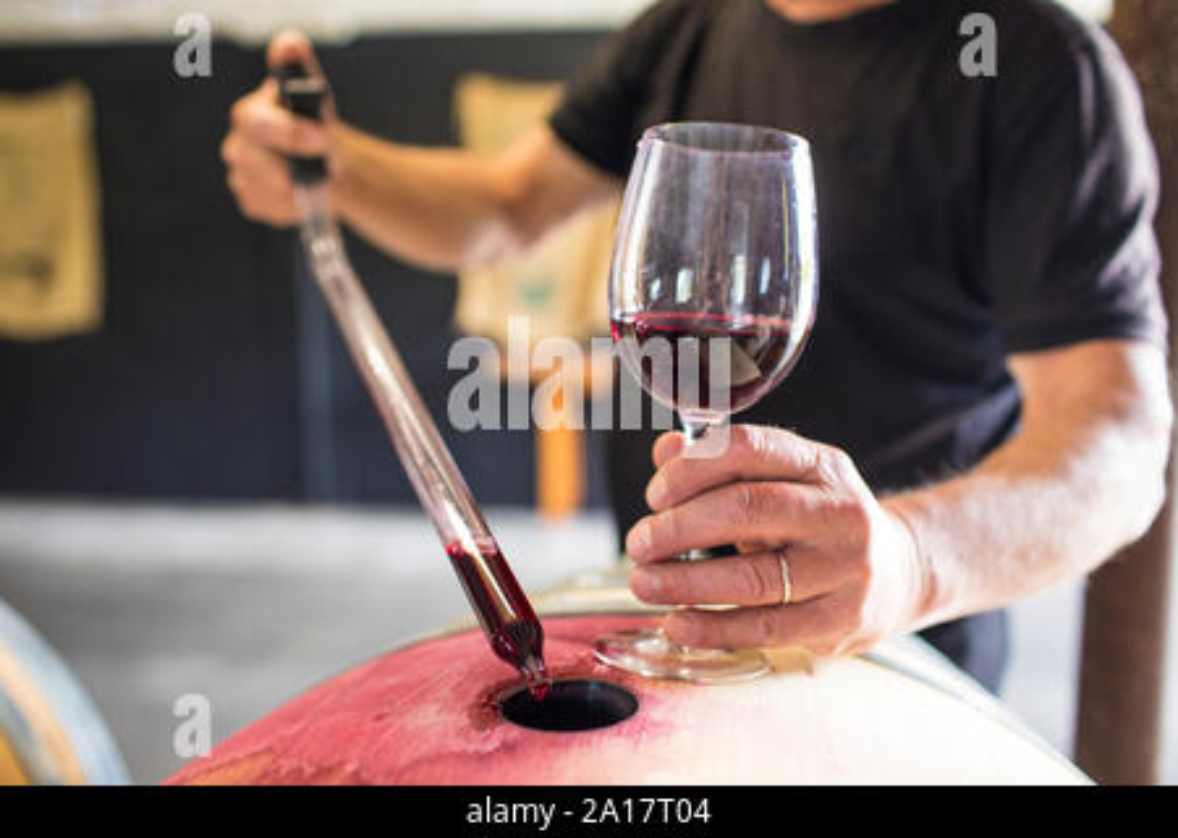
[INFO] distance from camera to the wine glass (cm): 62
[INFO] the wine glass_width (cm): 7
[INFO] the wine glass long side (cm): 20
